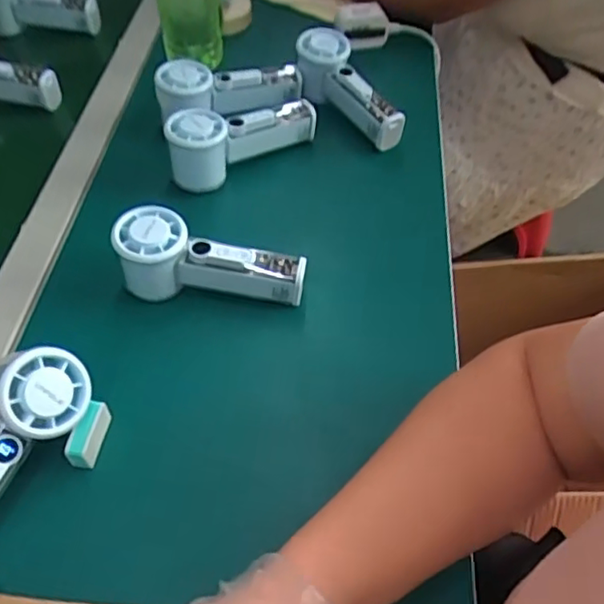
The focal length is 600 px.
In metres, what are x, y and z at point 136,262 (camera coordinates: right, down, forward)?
(-0.126, -0.030, 0.459)

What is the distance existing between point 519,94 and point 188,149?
529mm

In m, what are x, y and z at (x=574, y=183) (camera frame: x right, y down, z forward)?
(0.413, -0.179, 0.914)

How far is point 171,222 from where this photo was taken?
47.4 centimetres

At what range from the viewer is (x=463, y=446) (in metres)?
0.34

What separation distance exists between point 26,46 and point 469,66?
2.087 feet

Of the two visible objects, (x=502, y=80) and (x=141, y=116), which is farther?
(x=502, y=80)

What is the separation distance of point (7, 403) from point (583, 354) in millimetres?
341

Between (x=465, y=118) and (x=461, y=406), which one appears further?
(x=465, y=118)

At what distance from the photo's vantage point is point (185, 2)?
62.7cm

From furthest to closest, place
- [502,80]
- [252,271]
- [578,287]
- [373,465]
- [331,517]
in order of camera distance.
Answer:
[578,287] > [502,80] > [252,271] > [373,465] > [331,517]

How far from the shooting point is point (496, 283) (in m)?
0.94

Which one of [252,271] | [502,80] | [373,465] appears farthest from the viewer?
[502,80]

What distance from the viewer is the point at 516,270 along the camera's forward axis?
37.28 inches

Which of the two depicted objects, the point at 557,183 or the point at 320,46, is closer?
the point at 320,46

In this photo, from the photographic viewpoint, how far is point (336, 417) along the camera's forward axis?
78.7 cm

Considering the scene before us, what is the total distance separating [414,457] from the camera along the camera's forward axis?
33.7 cm

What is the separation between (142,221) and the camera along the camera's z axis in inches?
18.47

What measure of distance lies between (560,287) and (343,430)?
0.44m

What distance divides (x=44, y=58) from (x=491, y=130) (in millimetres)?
638

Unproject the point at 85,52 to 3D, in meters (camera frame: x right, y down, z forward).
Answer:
(-0.291, -0.335, 0.811)

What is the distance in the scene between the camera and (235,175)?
61.2 cm

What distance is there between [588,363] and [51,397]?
322 millimetres
